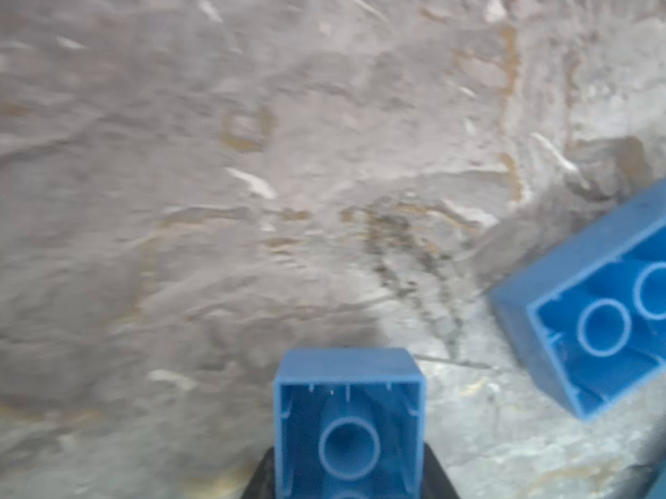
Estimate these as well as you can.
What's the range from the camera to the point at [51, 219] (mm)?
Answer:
96 millimeters
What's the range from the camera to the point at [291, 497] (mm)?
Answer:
74 millimeters
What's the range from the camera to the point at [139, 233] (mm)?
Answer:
98 millimeters
